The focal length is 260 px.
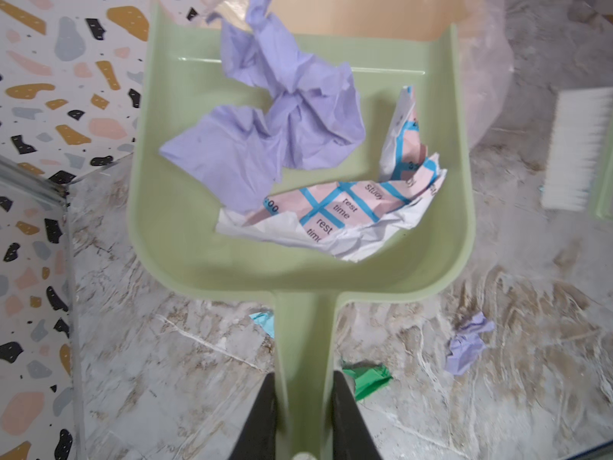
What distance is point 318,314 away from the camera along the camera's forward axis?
0.083m

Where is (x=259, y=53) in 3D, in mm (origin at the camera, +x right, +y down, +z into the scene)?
(-21, -72, 116)

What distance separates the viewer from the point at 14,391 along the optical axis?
1.273 feet

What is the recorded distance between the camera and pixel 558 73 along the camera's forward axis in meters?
0.484

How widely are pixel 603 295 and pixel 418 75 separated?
0.451 m

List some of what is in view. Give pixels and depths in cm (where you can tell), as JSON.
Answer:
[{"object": "pale green plastic dustpan", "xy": [217, 259]}, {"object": "crumpled lilac paper scrap", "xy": [280, 131], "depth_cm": 11.5}, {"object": "printed white paper scrap", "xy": [357, 216], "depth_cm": 11.1}]

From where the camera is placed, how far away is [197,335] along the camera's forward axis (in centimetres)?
41.9

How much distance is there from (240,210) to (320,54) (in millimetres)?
77

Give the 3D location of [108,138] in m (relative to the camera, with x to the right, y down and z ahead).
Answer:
(-0.418, -0.178, 0.545)

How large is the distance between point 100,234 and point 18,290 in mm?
153

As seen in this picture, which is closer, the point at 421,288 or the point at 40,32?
the point at 421,288

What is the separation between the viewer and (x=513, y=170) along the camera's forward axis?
43.6cm

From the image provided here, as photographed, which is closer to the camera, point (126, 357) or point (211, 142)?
point (211, 142)

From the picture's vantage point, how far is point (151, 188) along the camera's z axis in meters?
0.091

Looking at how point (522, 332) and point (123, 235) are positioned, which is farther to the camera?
point (123, 235)

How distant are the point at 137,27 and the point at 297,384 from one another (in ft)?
1.827

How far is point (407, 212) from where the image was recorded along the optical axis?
10.9 cm

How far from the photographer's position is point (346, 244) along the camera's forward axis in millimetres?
109
